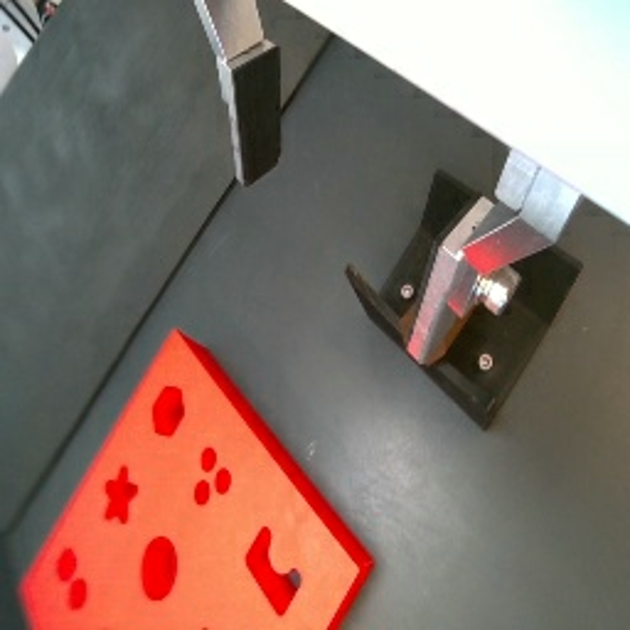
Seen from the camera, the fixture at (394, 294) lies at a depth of 33.7 cm.
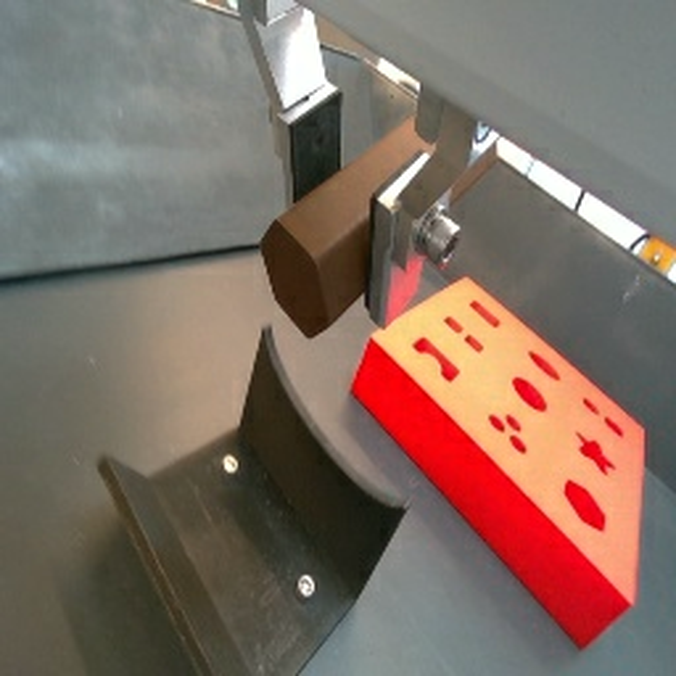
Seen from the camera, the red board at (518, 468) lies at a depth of 31.1 cm.
